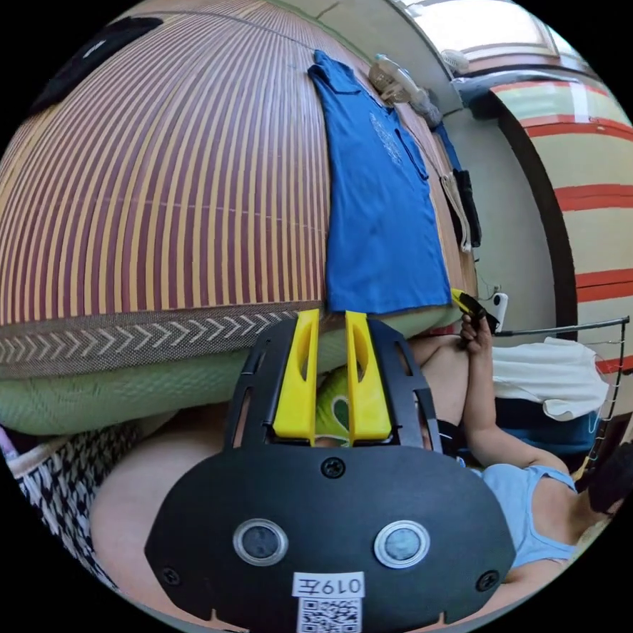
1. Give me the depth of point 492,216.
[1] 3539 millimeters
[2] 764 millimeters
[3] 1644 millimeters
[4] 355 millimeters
[3] 1644 millimeters
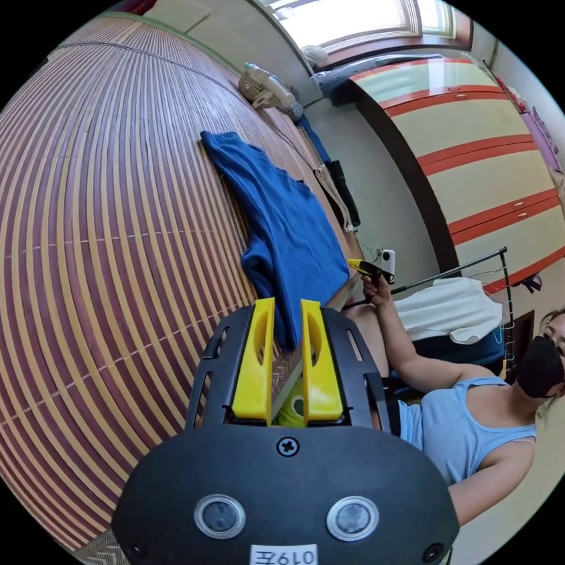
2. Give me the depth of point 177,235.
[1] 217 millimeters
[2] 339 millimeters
[1] 217 millimeters
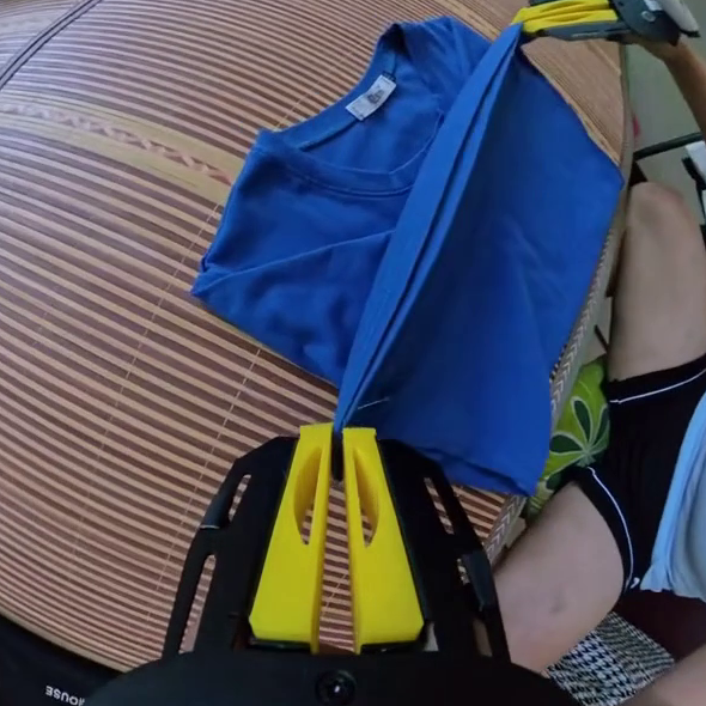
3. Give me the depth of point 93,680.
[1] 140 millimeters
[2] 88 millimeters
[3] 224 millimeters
[3] 224 millimeters
